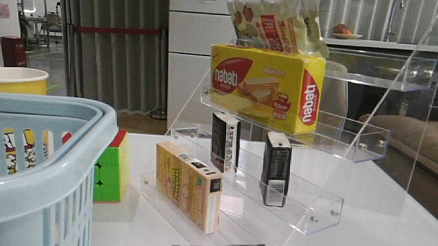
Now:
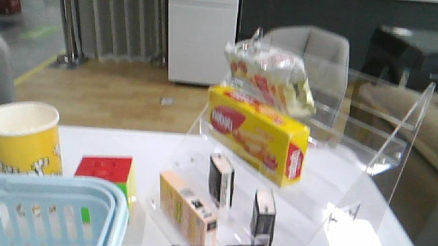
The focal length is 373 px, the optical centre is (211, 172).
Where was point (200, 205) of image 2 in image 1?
[202, 166]
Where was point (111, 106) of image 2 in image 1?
hidden
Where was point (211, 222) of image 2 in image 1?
[215, 178]
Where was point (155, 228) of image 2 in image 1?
[149, 205]
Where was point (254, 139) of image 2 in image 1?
[262, 83]
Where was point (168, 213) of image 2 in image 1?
[164, 191]
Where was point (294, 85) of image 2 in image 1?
[305, 18]
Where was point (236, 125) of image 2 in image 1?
[241, 77]
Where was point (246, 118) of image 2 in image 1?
[252, 62]
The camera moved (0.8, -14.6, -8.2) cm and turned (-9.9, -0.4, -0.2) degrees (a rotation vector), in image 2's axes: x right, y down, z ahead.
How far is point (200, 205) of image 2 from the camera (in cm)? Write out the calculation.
Match in image 1: (202, 166)
Lens distortion: small
With the camera's turn undone = (202, 166) rotated by (9.9, 0.4, 0.2) degrees = (205, 101)
Disparity in y = 101 - 205 = -104 px
Pixels from centre = 101 - 172 = -71 px
Depth = (focal length * move down - pixels from centre * move ahead) / disparity = (373 * (-14.6) - (-71) * (-8.2)) / (-104) = (-5445.8 - 582.2) / (-104) = -6028 / (-104) = 58.0 cm
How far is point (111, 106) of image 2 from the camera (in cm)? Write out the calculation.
Match in image 1: hidden, so can't triangulate
Estimated depth ≈ 301.9 cm
